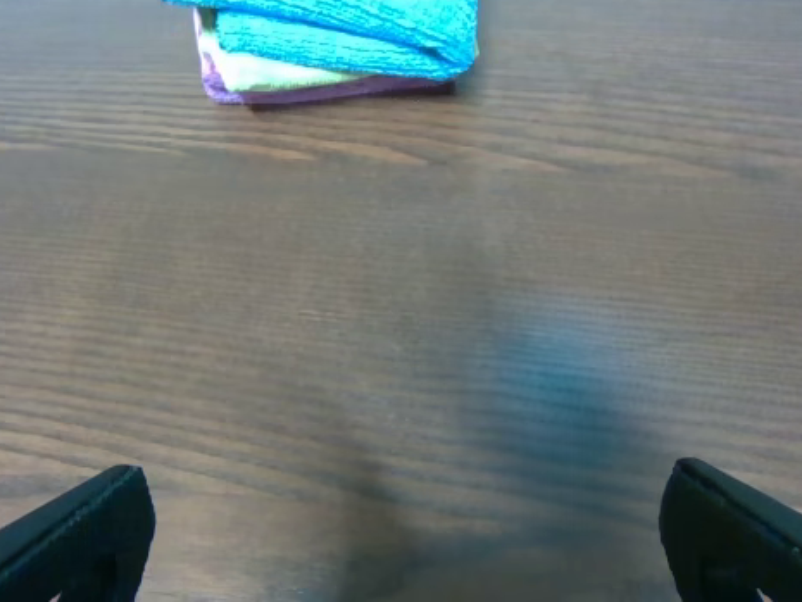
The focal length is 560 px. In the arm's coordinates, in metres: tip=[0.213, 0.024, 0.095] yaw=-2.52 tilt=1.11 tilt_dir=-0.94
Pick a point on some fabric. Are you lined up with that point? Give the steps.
Fabric: at (375, 26)
Spot straight below the gripper: (400, 595)
Offset right in the picture ≈ -0.012 m
Offset up in the picture ≈ 0.243 m
Picture right, in the arm's axes = (cos(yaw), sin(yaw)) = (cos(-2.52), sin(-2.52)) = (-0.813, -0.582)
Picture up, in the arm's axes = (-sin(yaw), cos(yaw)) = (0.582, -0.813)
Move = offset right × picture right + offset up × picture up = -0.012 × (-0.813, -0.582) + 0.243 × (0.582, -0.813) = (0.151, -0.191) m
Goal = tip + move = (0.213, 0.024) + (0.151, -0.191) = (0.364, -0.167) m
Length of the move = √(0.151² + (-0.191)²) = 0.243 m
Lined up (within 0.02 m)? 0.243 ≥ 0.02, so no
